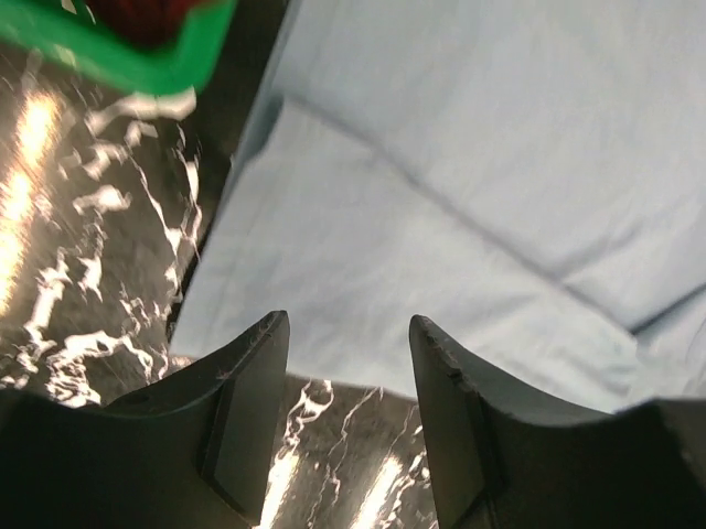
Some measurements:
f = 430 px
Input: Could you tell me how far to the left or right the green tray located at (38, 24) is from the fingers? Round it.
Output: left 4 inches
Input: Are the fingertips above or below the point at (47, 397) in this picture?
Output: above
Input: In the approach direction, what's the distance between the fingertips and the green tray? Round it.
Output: 2 inches
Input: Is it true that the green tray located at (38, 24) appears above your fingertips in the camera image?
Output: yes
